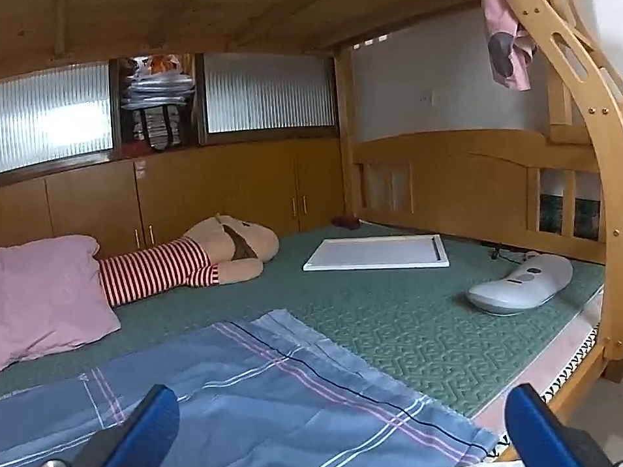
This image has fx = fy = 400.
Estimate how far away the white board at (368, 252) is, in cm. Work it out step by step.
Physical size ≈ 50.5 cm
Endpoints: (311, 254), (445, 250)
Apparent size = √((445 - 311)² + (254 - 250)²) = 134 px
Distance from the camera = focal length × physical size / apparent size = 400 × 50.5 / 134 = 150.7 cm
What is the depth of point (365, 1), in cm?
124.1
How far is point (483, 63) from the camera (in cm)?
135.2
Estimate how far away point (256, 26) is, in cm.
134.1
